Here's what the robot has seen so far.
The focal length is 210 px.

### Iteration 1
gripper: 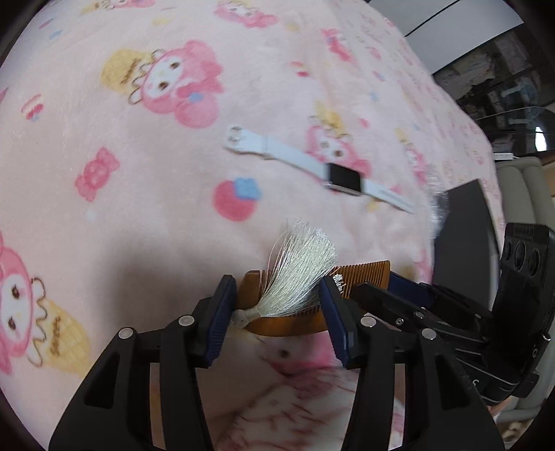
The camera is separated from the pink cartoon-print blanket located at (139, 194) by 4.0 inches.
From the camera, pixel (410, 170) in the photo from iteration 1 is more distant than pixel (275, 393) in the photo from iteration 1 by 5.7 inches.
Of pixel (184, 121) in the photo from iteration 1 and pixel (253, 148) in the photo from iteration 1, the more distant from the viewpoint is pixel (253, 148) in the photo from iteration 1.

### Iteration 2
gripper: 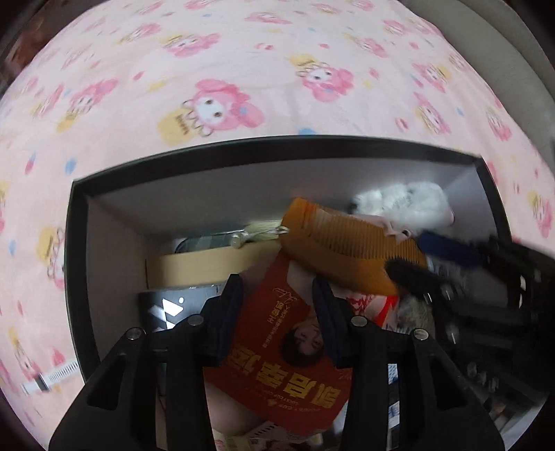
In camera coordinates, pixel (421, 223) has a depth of 5.8 inches.
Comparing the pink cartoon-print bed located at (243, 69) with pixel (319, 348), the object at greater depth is the pink cartoon-print bed located at (243, 69).
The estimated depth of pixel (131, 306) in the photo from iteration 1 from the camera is 3.6 inches.
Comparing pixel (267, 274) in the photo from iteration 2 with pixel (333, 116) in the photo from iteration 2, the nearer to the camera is pixel (267, 274) in the photo from iteration 2.
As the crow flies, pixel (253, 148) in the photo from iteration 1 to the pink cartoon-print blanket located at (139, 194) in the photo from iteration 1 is 3.2 inches.
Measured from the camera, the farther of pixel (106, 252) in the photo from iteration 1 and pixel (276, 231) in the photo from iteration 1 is pixel (276, 231) in the photo from iteration 1.
